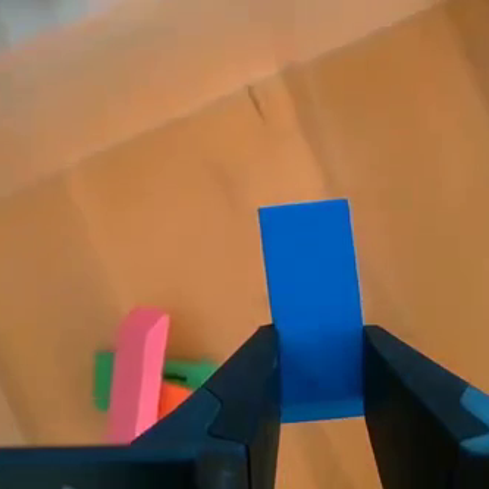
estimated width of the small blue eraser near x=309, y=251 (centimetres) ... 1.9
the small blue eraser near x=309, y=251 actual length (centimetres) ... 4.5
farthest of the small blue eraser near x=309, y=251 and the green eraser near x=103, y=354 ... green eraser
